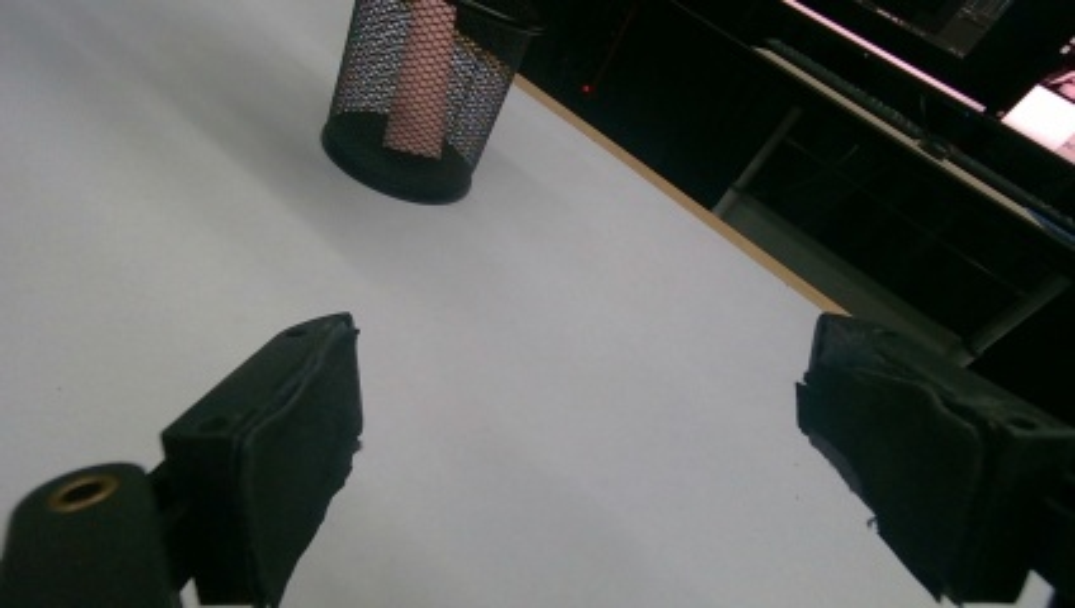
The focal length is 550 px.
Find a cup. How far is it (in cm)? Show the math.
Location: (424, 97)
Edges: (341, 69), (498, 109)
Apparent size = √((498 - 341)² + (109 - 69)²) = 162 px
Real size ≈ 7.6 cm
Distance = focal length × real size / apparent size = 550 × 7.6 / 162 = 25.8 cm
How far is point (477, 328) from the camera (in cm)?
23.0
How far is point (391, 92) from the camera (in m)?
0.249
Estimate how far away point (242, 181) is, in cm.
23.3
